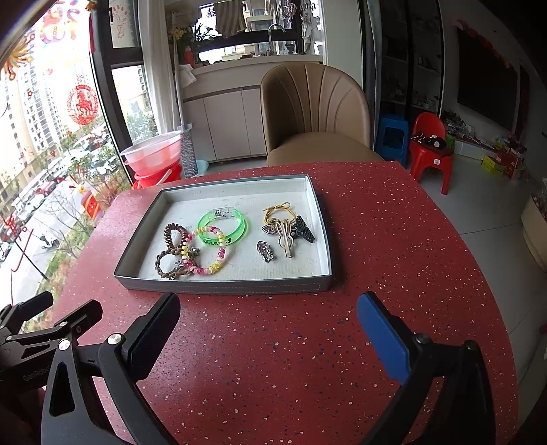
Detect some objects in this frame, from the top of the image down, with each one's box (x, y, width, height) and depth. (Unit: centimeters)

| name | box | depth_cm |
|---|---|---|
| brown leather chair | [260, 62, 123, 104] | 92.1 |
| red plastic chair | [409, 112, 44, 83] | 114.4 |
| blue plastic stool | [375, 114, 35, 53] | 141.2 |
| pink plastic basin | [120, 131, 62, 45] | 89.5 |
| shallow gray box | [115, 175, 217, 120] | 27.2 |
| yellow hair tie | [263, 202, 33, 23] | 32.7 |
| green plastic bracelet | [198, 207, 48, 39] | 33.2 |
| black hair clip | [291, 216, 24, 27] | 28.5 |
| silver hair clip | [275, 219, 18, 39] | 29.3 |
| pink yellow beaded bracelet | [181, 226, 45, 49] | 26.4 |
| silver hair clip | [256, 241, 19, 22] | 28.3 |

